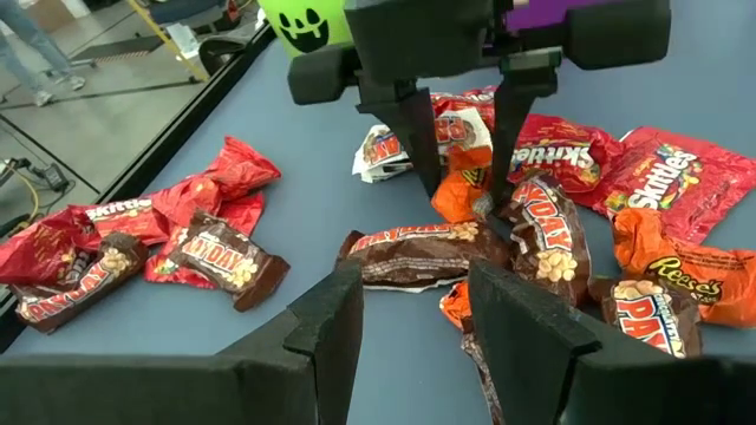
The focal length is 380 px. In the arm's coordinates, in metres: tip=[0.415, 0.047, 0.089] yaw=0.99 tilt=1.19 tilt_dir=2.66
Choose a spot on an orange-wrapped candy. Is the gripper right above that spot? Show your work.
Orange-wrapped candy: at (712, 272)
Going straight down, the gripper lands at: (451, 405)
Error right in the picture: about 0.121 m
Error up in the picture: about 0.039 m
Picture right, in the arm's axes = (cos(yaw), sin(yaw)) = (cos(0.99), sin(0.99)) = (0.549, 0.836)
Picture up, in the arm's axes = (-sin(yaw), cos(yaw)) = (-0.836, 0.549)
Move = error right * picture right + error up * picture up = 0.121 * (0.549, 0.836) + 0.039 * (-0.836, 0.549) = (0.034, 0.123) m
Target = tip + move = (0.415, 0.047) + (0.034, 0.123) = (0.449, 0.170) m
Distance to move = sqrt(0.034^2 + 0.123^2) = 0.128 m
Lined up (within 0.02 m)? 0.128 >= 0.02, so no
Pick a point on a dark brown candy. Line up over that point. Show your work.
Dark brown candy: at (216, 252)
Going straight down, the gripper lands at: (451, 405)
Error right in the picture: about -0.137 m
Error up in the picture: about 0.099 m
Picture right, in the arm's axes = (cos(yaw), sin(yaw)) = (cos(0.99), sin(0.99)) = (0.549, 0.836)
Picture up, in the arm's axes = (-sin(yaw), cos(yaw)) = (-0.836, 0.549)
Move = error right * picture right + error up * picture up = -0.137 * (0.549, 0.836) + 0.099 * (-0.836, 0.549) = (-0.158, -0.060) m
Target = tip + move = (0.415, 0.047) + (-0.158, -0.060) = (0.257, -0.013) m
Distance to move = sqrt((-0.158)^2 + (-0.060)^2) = 0.169 m
Lined up before the move (within 0.02 m)? 0.169 >= 0.02, so no
